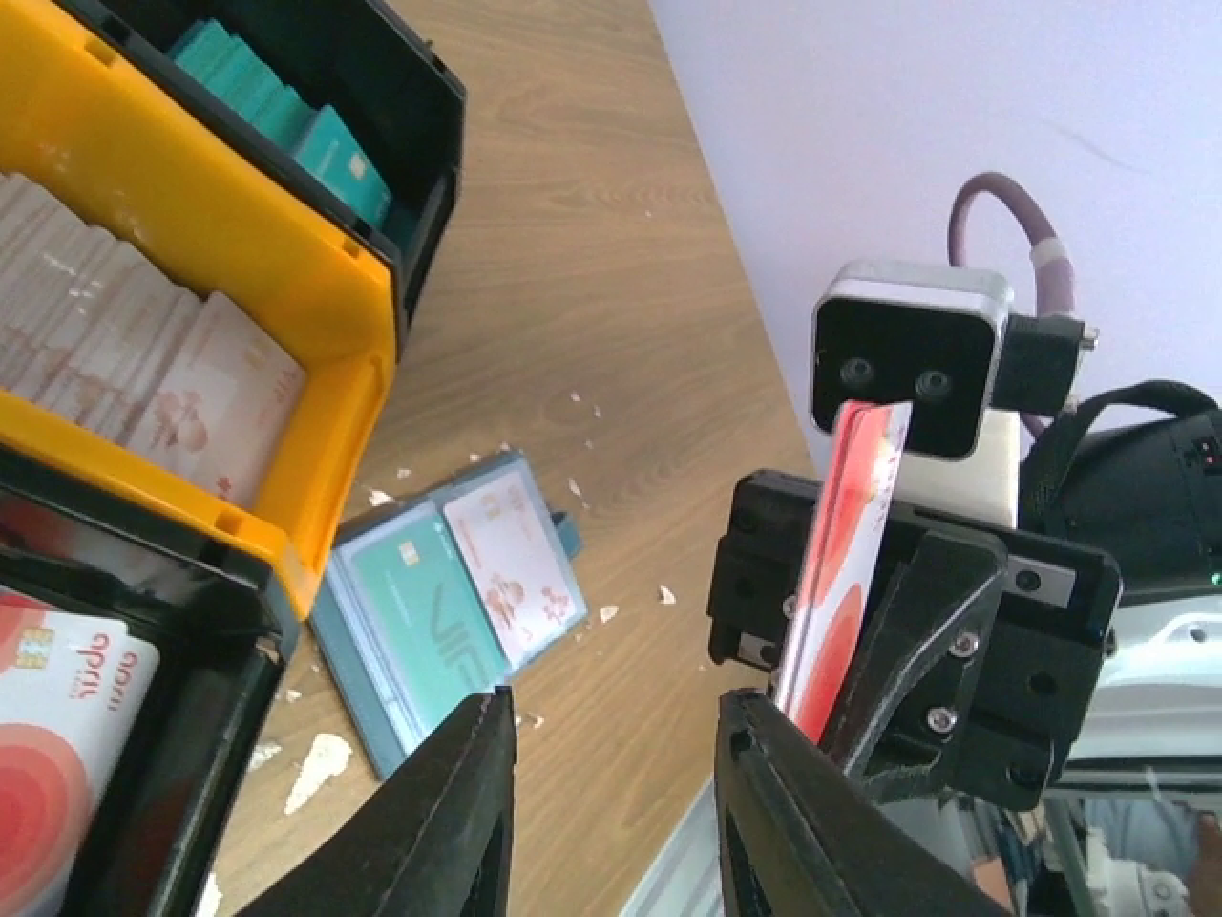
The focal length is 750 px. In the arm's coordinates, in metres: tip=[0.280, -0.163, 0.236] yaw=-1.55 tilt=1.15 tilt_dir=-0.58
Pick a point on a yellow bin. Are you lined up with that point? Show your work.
Yellow bin: at (90, 132)
Going straight down, the gripper lands at: (50, 769)
Offset right in the picture: about -0.046 m (measured parallel to the ground, though from here the point appears right of the landing spot)
Offset up in the picture: about 0.184 m
Picture right, in the arm's axes = (cos(yaw), sin(yaw)) = (cos(-1.55), sin(-1.55)) = (0.021, -1.000)
Picture up, in the arm's axes = (-sin(yaw), cos(yaw)) = (1.000, 0.021)
Move = offset right * picture right + offset up * picture up = -0.046 * (0.021, -1.000) + 0.184 * (1.000, 0.021) = (0.183, 0.050) m
Target = tip + move = (0.280, -0.163) + (0.183, 0.050) = (0.463, -0.113) m
Distance to move = sqrt(0.183^2 + 0.050^2) = 0.190 m
Lined up (within 0.02 m)? 0.190 >= 0.02, so no
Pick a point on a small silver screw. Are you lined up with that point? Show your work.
Small silver screw: at (940, 717)
Going straight down, the gripper lands at: (50, 769)
Offset right in the picture: about 0.119 m
Offset up in the picture: about 0.009 m
Picture right, in the arm's axes = (cos(yaw), sin(yaw)) = (cos(-1.55), sin(-1.55)) = (0.021, -1.000)
Picture up, in the arm's axes = (-sin(yaw), cos(yaw)) = (1.000, 0.021)
Move = offset right * picture right + offset up * picture up = 0.119 * (0.021, -1.000) + 0.009 * (1.000, 0.021) = (0.011, -0.119) m
Target = tip + move = (0.280, -0.163) + (0.011, -0.119) = (0.291, -0.282) m
Distance to move = sqrt(0.011^2 + (-0.119)^2) = 0.120 m
Lined up (within 0.02 m)? 0.120 >= 0.02, so no
